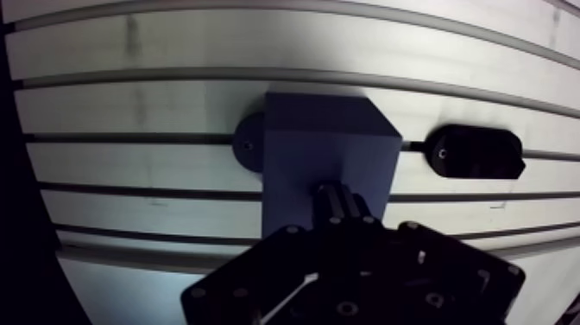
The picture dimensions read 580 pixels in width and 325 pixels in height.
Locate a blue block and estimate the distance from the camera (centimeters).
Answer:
(328, 138), 16.9 centimeters

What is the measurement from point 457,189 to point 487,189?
3.8 centimetres

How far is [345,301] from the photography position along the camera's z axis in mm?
83

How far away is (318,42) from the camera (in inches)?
8.33

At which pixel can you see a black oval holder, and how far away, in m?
[475, 151], 0.226 m

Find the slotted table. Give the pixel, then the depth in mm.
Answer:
(173, 53), 211 mm

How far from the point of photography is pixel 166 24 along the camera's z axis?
20.1 cm

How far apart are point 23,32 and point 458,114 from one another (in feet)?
1.174

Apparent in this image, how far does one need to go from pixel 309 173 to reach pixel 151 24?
146mm

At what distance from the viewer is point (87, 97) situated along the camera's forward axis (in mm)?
222

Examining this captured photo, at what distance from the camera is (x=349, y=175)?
0.179 m

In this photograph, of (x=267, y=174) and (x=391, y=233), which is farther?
(x=267, y=174)

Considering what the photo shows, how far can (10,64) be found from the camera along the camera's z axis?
20.2 centimetres

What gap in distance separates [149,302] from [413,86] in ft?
1.084

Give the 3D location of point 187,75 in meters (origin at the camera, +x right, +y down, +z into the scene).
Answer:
(-0.064, -0.065, 0.226)

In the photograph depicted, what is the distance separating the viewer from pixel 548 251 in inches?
12.41

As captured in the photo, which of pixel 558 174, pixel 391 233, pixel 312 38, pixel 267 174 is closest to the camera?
pixel 391 233

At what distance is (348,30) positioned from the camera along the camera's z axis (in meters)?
0.207

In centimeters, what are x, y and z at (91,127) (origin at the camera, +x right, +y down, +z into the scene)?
(-14.9, -3.1, 23.4)

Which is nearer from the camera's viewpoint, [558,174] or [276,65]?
[276,65]
